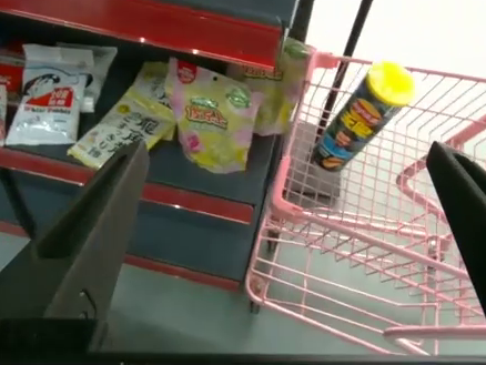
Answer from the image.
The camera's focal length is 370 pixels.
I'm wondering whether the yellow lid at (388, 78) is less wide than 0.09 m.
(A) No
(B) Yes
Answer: (B)
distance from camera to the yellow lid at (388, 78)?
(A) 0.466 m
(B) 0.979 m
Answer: (A)
